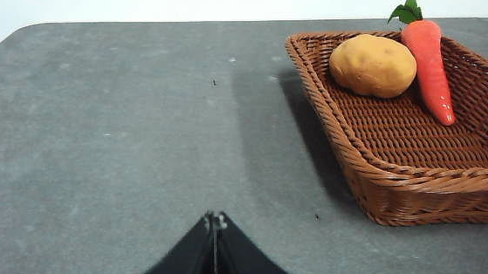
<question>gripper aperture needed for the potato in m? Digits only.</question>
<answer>0.062</answer>
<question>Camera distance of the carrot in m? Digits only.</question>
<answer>0.439</answer>
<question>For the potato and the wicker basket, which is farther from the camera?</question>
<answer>potato</answer>
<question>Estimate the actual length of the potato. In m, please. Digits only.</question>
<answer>0.087</answer>
